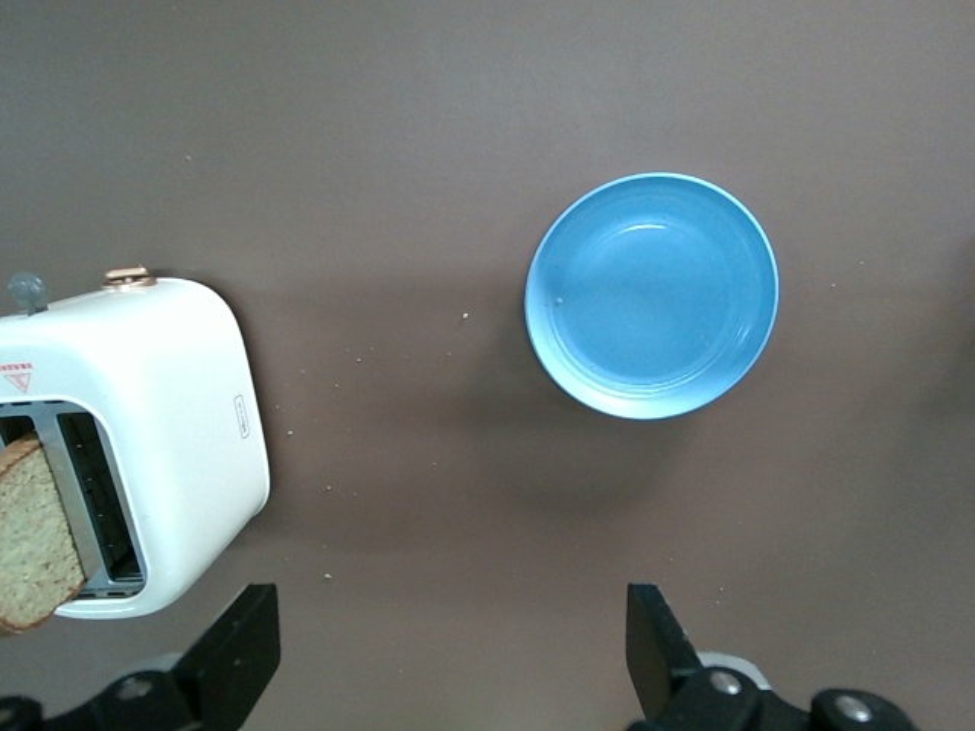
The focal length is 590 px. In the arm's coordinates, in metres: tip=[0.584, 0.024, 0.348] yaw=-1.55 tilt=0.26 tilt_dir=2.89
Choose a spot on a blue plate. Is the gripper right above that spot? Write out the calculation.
Blue plate: at (651, 296)
Spot straight below the gripper: (508, 305)
Gap right in the picture ≈ 0.118 m
Gap up in the picture ≈ 0.009 m
Picture right, in the arm's axes = (cos(yaw), sin(yaw)) = (cos(-1.55), sin(-1.55)) = (0.021, -1.000)
Picture up, in the arm's axes = (-sin(yaw), cos(yaw)) = (1.000, 0.021)
Move = gap right × picture right + gap up × picture up = 0.118 × (0.021, -1.000) + 0.009 × (1.000, 0.021) = (0.011, -0.118) m
Target = tip + move = (0.584, 0.024) + (0.011, -0.118) = (0.595, -0.094) m
Distance to move = √(0.011² + (-0.118)²) = 0.119 m
Lined up (within 0.02 m)? 0.119 ≥ 0.02, so no
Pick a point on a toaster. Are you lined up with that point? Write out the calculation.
Toaster: at (127, 373)
Spot straight below the gripper: (508, 305)
Gap right in the picture ≈ -0.235 m
Gap up in the picture ≈ -0.006 m
Picture right, in the arm's axes = (cos(yaw), sin(yaw)) = (cos(-1.55), sin(-1.55)) = (0.021, -1.000)
Picture up, in the arm's axes = (-sin(yaw), cos(yaw)) = (1.000, 0.021)
Move = gap right × picture right + gap up × picture up = -0.235 × (0.021, -1.000) + (-0.006) × (1.000, 0.021) = (-0.011, 0.235) m
Target = tip + move = (0.584, 0.024) + (-0.011, 0.235) = (0.573, 0.259) m
Distance to move = √((-0.011)² + 0.235²) = 0.235 m
Lined up (within 0.02 m)? 0.235 ≥ 0.02, so no
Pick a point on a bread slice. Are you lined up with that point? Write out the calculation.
Bread slice: at (41, 574)
Spot straight below the gripper: (508, 305)
Gap right in the picture ≈ -0.295 m
Gap up in the picture ≈ -0.130 m
Picture right, in the arm's axes = (cos(yaw), sin(yaw)) = (cos(-1.55), sin(-1.55)) = (0.021, -1.000)
Picture up, in the arm's axes = (-sin(yaw), cos(yaw)) = (1.000, 0.021)
Move = gap right × picture right + gap up × picture up = -0.295 × (0.021, -1.000) + (-0.130) × (1.000, 0.021) = (-0.136, 0.292) m
Target = tip + move = (0.584, 0.024) + (-0.136, 0.292) = (0.448, 0.316) m
Distance to move = √((-0.136)² + 0.292²) = 0.322 m
Lined up (within 0.02 m)? 0.322 ≥ 0.02, so no
